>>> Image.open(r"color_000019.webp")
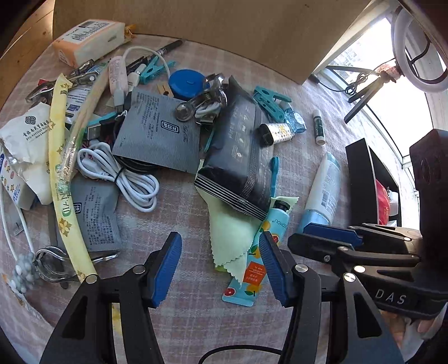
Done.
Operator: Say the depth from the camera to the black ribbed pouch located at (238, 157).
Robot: around 12.2 centimeters
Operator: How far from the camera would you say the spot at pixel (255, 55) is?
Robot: around 21.9 centimeters
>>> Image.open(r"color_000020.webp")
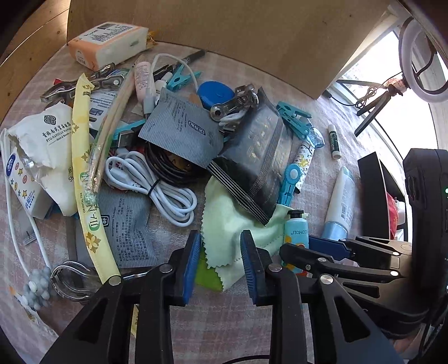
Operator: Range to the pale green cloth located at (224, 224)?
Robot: around 12.6 centimeters
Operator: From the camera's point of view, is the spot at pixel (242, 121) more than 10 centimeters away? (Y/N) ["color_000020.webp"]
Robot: Y
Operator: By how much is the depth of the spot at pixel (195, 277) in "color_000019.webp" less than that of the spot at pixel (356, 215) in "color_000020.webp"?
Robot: 8.5 centimeters
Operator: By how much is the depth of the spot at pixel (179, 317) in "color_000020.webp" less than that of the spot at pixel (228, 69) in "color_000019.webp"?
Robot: 9.2 centimeters
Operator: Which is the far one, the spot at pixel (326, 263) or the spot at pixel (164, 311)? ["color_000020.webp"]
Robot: the spot at pixel (326, 263)
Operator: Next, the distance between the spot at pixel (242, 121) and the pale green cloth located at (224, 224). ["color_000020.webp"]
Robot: around 8.9 centimeters
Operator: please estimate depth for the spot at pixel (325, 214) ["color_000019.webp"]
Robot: around 16.6 centimeters
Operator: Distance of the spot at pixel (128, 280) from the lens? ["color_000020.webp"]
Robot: around 6.6 centimeters
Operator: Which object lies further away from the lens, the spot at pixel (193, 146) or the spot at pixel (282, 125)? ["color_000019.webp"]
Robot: the spot at pixel (282, 125)
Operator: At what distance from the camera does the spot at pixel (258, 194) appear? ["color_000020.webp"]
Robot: around 13.2 centimeters
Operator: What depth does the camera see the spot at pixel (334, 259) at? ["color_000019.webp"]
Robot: around 9.2 centimeters
